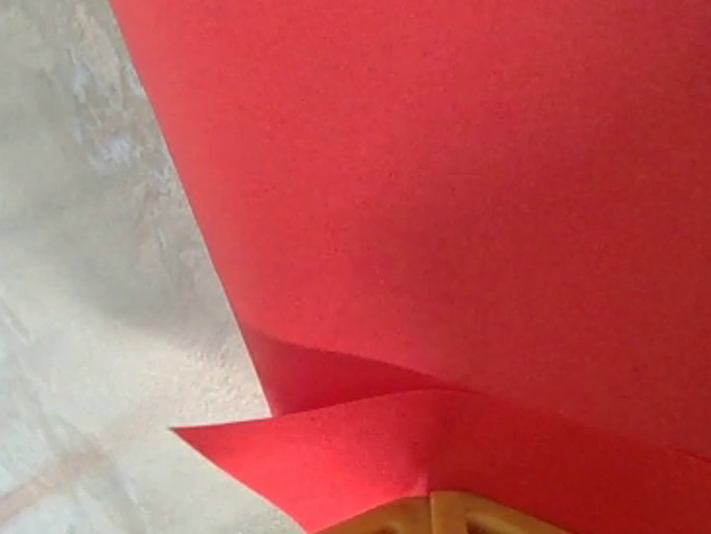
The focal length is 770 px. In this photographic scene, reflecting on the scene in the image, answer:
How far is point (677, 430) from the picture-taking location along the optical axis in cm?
5.9

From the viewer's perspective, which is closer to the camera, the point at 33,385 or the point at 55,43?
the point at 55,43

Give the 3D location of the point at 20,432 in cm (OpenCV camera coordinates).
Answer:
(-12.2, 6.1, 29.5)

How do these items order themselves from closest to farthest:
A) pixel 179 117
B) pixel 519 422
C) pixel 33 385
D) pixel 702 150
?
pixel 702 150 < pixel 519 422 < pixel 179 117 < pixel 33 385

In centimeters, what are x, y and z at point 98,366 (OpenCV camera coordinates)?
(-5.7, 2.2, 17.7)

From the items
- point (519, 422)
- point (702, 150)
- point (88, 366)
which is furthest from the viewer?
point (88, 366)

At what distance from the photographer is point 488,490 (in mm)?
81

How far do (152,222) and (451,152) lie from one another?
68 millimetres

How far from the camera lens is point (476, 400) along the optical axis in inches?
2.96

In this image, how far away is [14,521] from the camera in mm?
459

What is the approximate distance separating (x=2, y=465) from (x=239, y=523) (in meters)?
0.267

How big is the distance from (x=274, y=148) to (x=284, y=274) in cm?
1.8

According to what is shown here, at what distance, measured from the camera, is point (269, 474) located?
110 mm

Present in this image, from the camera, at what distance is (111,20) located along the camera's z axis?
0.099 meters

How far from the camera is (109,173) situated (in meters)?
0.122

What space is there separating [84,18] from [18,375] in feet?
0.568

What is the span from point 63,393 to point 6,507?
0.291m

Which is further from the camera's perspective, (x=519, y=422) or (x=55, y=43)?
(x=55, y=43)

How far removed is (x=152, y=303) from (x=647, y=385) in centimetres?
9.5

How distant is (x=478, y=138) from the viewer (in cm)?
6.0

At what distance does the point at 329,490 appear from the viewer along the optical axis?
104 mm

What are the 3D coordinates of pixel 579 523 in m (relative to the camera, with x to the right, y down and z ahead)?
(0.022, 0.025, 0.073)

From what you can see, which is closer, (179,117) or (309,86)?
(309,86)
